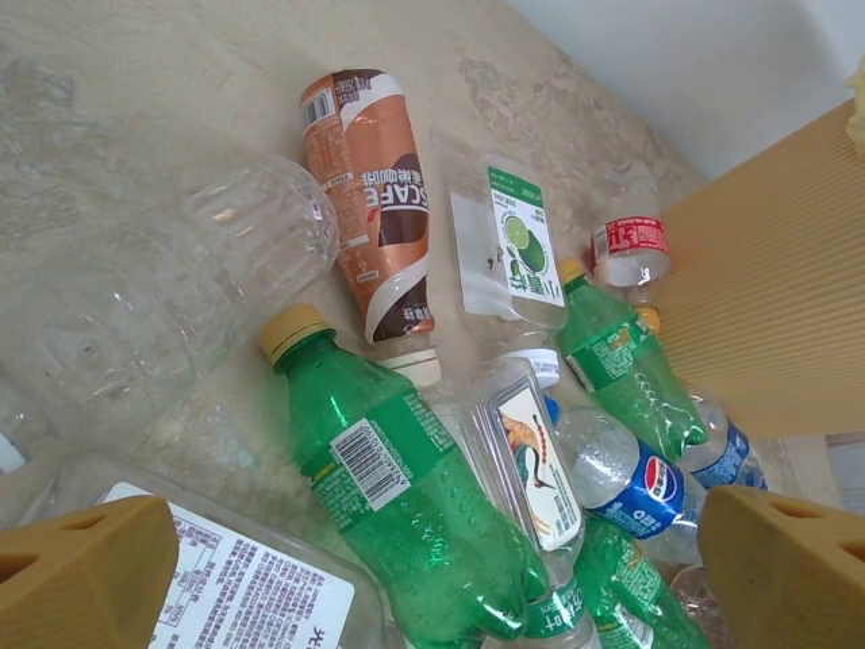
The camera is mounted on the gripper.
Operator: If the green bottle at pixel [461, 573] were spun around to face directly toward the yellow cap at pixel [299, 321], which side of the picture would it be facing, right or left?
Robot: left
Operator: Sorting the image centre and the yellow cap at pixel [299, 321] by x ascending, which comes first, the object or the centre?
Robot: the object
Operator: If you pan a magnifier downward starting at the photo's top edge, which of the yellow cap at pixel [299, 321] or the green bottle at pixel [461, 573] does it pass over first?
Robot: the yellow cap
